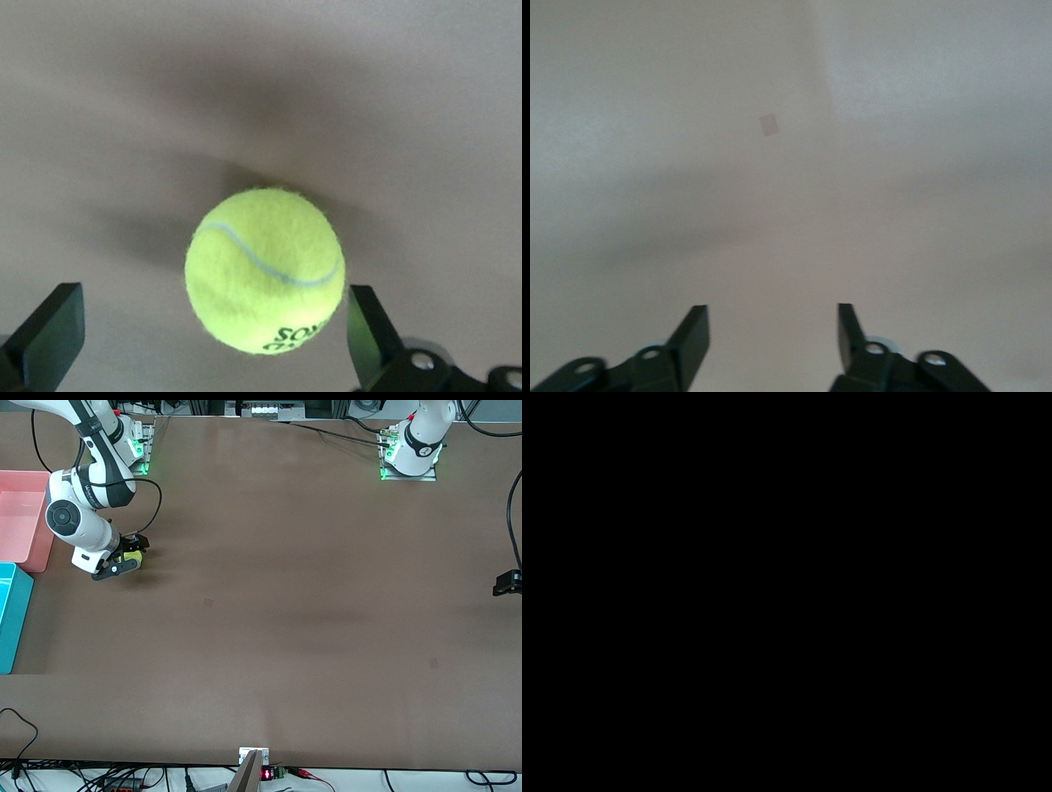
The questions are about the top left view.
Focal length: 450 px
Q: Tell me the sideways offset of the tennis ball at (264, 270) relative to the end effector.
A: 1.6 centimetres to the right
